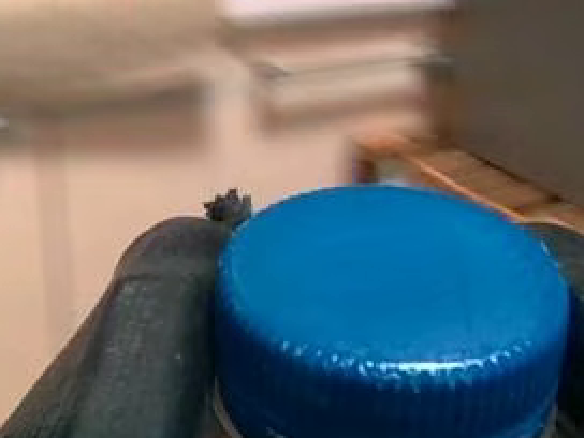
Which is the far one, pixel column 187, row 370 or pixel column 462, row 140?
Answer: pixel column 462, row 140
Which object has the greater depth, pixel column 183, row 71 or pixel column 215, row 421?
Answer: pixel column 183, row 71
How far is pixel column 460, row 351 from where the picture was taken?
Answer: approximately 0.066 m
